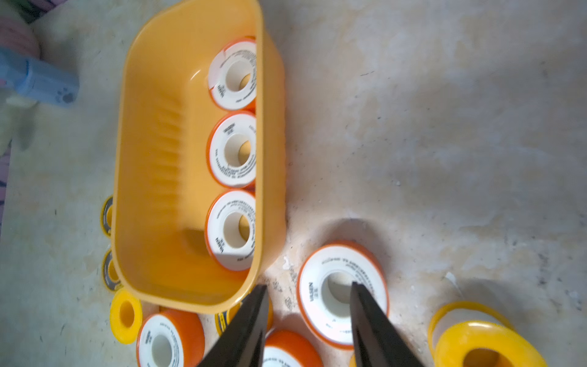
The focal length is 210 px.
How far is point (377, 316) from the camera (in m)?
0.07
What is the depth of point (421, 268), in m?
0.16
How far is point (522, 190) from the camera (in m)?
0.14
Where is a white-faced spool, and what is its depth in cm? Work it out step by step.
Position in the image: (233, 65)
Opposite edges: (232, 42), (232, 110)
Size in the image = 110 - 42 = 68 px
True size ~ 6.8 cm
Depth = focal length * true size / size in the image = 210 * 6.8 / 68 = 21.0 cm
